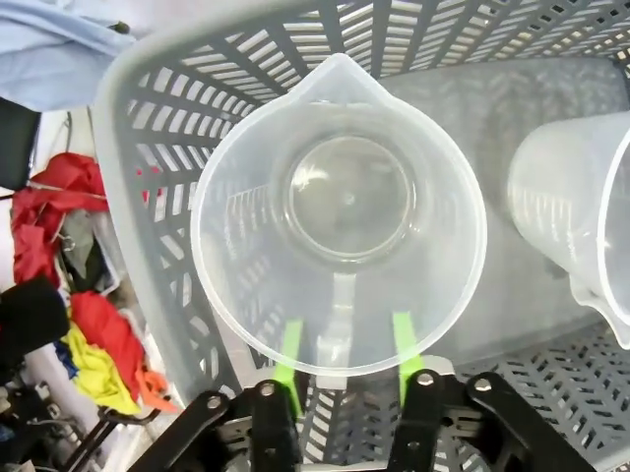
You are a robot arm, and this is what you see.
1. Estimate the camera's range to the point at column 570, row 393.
about 164 millimetres
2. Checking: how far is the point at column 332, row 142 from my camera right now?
about 189 millimetres
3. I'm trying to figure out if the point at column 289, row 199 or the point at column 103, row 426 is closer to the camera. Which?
the point at column 289, row 199
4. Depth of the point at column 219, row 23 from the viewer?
about 92 millimetres
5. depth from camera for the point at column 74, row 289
about 1125 millimetres
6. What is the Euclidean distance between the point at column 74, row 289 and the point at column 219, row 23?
about 1385 millimetres
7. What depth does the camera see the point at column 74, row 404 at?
about 1540 millimetres
